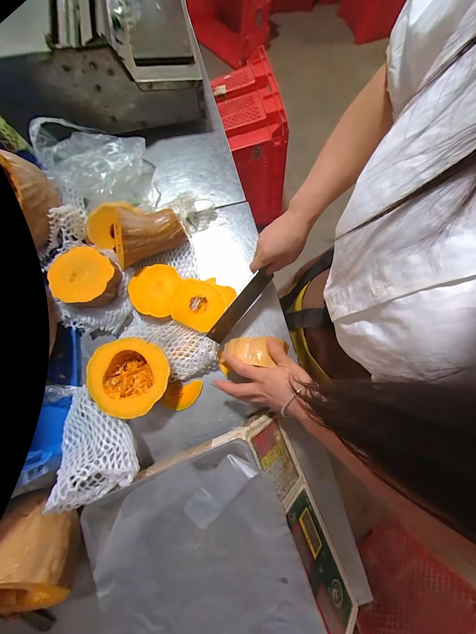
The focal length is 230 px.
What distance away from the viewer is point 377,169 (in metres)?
0.19

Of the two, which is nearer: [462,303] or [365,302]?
[462,303]

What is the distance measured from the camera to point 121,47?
51.6 centimetres

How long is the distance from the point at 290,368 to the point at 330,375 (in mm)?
104

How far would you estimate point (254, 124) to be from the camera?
972mm

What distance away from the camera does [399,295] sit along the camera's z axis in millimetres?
169

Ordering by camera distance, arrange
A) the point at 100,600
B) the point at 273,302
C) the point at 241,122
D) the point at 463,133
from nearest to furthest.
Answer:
the point at 463,133
the point at 100,600
the point at 273,302
the point at 241,122

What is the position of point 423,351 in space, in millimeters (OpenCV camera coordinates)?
(125, 23, 154)

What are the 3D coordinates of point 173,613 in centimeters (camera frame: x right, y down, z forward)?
(-8.5, 38.7, 29.9)

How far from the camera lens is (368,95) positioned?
0.991ft

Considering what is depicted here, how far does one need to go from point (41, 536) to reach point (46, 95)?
81.3 centimetres

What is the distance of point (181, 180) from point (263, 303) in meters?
0.38

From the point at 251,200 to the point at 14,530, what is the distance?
1.36 meters

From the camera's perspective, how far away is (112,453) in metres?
0.34

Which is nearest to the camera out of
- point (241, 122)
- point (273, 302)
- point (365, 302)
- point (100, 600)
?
point (365, 302)

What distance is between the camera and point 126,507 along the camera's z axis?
312 millimetres

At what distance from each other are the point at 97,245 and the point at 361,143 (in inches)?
19.81

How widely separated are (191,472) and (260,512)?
0.11 meters

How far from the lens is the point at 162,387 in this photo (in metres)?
0.39

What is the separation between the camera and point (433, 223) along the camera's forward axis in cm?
14.8

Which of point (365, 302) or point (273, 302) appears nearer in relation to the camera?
point (365, 302)

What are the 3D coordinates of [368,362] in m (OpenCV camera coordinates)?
(0.124, 0.043, 0.217)

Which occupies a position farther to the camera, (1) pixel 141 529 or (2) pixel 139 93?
(2) pixel 139 93
